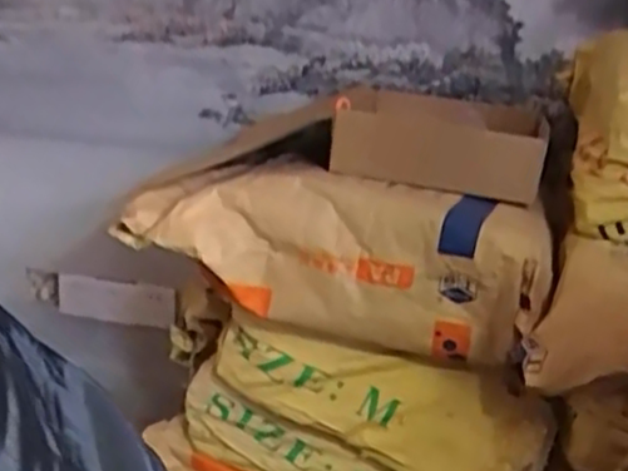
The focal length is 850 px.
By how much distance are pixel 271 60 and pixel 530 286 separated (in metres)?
0.816

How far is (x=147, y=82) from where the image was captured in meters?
1.693

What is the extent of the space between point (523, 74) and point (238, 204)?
24.41 inches

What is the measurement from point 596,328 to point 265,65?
890 mm

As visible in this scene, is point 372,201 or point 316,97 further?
point 316,97

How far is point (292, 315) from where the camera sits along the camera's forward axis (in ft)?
3.653

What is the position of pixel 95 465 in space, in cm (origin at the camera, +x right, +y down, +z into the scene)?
(-7.2, 7.6, 28.3)

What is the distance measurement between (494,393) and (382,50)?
0.686 m

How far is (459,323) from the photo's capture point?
40.34 inches

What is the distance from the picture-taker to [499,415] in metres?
1.072

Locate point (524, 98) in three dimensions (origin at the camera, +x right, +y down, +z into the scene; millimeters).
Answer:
(357, -233, 1442)

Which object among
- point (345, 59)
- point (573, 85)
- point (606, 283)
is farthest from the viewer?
point (345, 59)

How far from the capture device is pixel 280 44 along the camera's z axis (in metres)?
1.583

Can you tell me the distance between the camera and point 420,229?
1.007 m

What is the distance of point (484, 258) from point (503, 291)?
0.043 m

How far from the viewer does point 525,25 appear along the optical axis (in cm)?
144.5

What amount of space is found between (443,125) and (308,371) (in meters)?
0.380

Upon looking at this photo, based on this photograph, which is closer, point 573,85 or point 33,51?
point 573,85

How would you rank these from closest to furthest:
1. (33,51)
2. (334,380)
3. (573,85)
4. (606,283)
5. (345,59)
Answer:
(606,283) < (334,380) < (573,85) < (345,59) < (33,51)

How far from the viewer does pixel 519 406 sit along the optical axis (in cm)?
106.2

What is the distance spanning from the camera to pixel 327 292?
3.499 feet

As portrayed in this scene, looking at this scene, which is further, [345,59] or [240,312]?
[345,59]

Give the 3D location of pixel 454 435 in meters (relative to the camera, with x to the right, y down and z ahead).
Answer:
(0.177, 0.252, 1.066)
